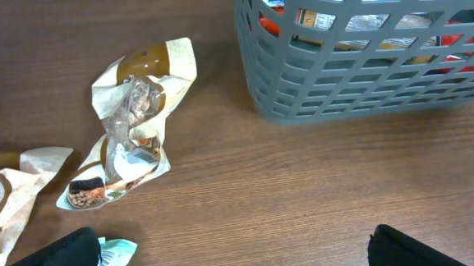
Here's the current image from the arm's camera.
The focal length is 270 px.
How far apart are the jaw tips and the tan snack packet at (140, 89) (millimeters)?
The gap is 252 millimeters.
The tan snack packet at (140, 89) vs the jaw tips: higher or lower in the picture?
The tan snack packet at (140, 89) is higher in the picture.
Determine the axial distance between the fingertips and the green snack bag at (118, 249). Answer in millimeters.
117 millimeters ahead.
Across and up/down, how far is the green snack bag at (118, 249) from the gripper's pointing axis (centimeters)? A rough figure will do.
The gripper should go 12 centimeters left and 13 centimeters down.
